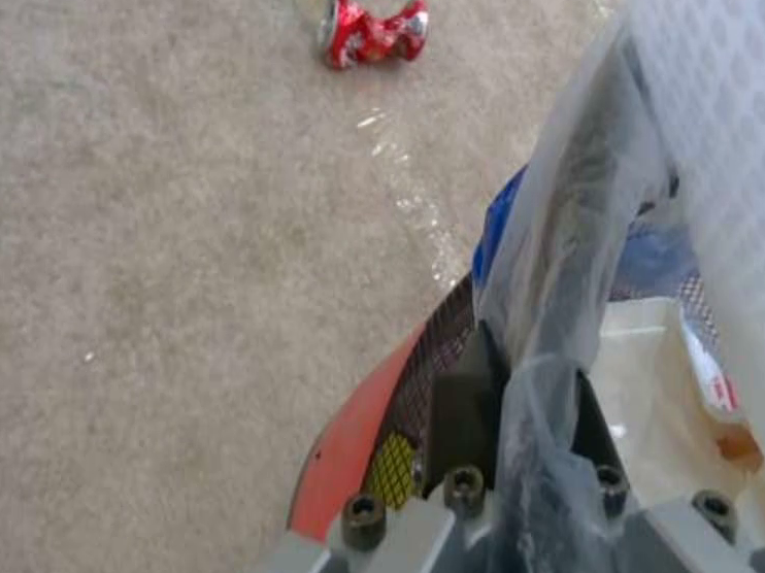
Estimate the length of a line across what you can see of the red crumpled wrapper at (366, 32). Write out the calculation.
Actual size ~ 12.0 cm
Edges: (319, 29), (426, 37)
Size in pixels = sqrt((426 - 319)**2 + (37 - 29)**2) = 107 px
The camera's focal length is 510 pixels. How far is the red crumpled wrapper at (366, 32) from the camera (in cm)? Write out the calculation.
Distance = focal length * actual size / size in pixels = 510 * 12.0 / 107 = 57.2 cm
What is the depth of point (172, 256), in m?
0.426
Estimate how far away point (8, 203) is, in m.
0.387
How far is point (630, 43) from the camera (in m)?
0.126
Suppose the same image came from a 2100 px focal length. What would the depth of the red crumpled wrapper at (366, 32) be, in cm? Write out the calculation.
Distance = focal length * actual size / size in pixels = 2100 * 12.0 / 107 = 235.5 cm
